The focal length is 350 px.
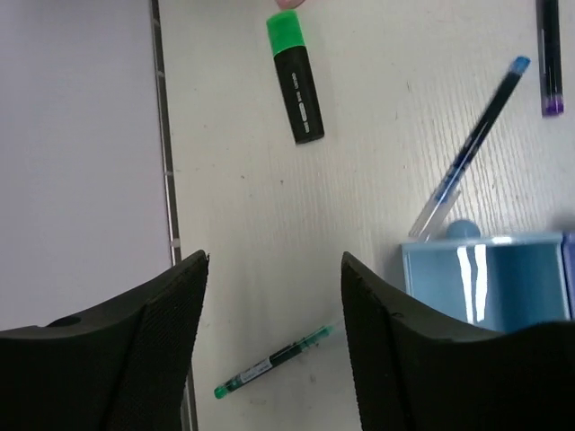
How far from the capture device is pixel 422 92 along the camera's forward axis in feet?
0.85

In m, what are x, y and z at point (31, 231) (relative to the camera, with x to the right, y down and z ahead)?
(-0.270, 0.011, 0.367)

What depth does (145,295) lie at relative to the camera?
0.314 feet

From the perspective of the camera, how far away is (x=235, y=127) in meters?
0.30

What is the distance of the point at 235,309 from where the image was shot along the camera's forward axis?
0.967 feet

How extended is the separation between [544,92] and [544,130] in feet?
0.08

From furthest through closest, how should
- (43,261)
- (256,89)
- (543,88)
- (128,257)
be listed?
(43,261) > (128,257) > (256,89) > (543,88)

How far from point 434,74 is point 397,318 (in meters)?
0.23

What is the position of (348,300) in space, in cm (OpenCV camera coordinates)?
(2.2, 2.9, 12.6)

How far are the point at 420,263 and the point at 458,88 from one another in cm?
12.9

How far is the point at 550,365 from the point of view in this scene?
0.116 feet

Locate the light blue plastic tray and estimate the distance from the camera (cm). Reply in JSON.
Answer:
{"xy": [485, 283], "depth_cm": 23.7}

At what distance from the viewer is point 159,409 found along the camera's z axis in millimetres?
94

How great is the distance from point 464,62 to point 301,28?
0.428ft

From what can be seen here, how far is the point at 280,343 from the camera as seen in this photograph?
0.28 metres

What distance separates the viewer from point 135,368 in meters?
0.08

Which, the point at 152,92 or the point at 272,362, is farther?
the point at 152,92

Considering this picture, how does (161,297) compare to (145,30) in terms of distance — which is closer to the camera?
(161,297)
